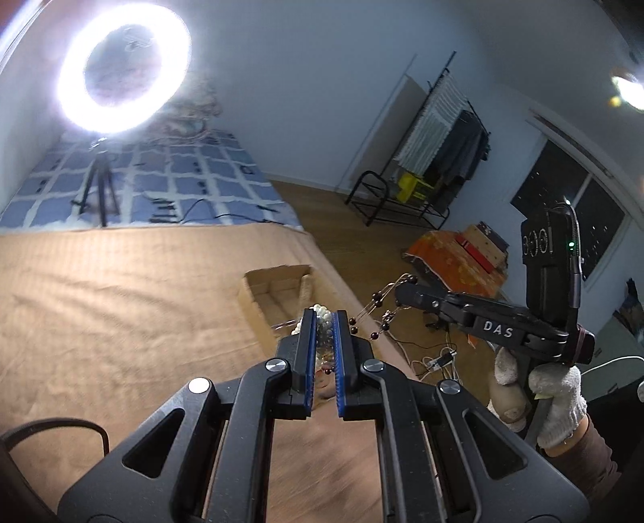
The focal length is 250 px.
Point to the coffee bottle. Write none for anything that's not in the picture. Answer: none
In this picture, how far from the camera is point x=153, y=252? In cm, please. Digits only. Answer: 42
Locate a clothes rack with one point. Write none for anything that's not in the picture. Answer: x=438, y=133
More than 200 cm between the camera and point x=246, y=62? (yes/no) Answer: No.
